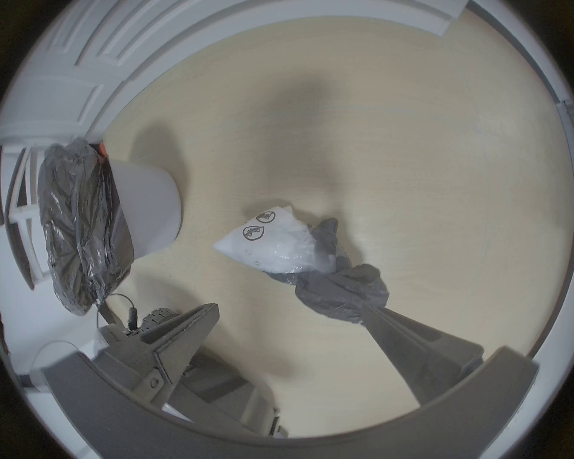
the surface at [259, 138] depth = 9 inches.
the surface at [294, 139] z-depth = 8 inches.
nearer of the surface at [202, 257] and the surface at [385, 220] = The surface at [385, 220].
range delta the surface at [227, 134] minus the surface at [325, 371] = -2 inches.
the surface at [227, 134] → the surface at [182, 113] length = 6 inches.
